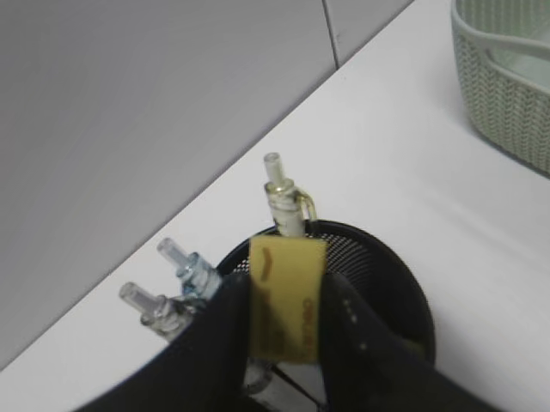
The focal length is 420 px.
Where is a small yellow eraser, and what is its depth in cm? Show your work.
Pixel: (287, 265)
Opposite edges: (280, 360), (288, 238)
Size in pixels = √((288 - 280)² + (360 - 238)²) = 122 px
Actual size ≈ 3.3 cm
Distance = focal length × actual size / size in pixels = 420 × 3.3 / 122 = 11.4 cm
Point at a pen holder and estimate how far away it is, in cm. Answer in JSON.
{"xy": [375, 270], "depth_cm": 15.3}
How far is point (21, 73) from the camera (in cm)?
20.0
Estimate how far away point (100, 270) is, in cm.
29.8
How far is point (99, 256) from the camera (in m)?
0.29
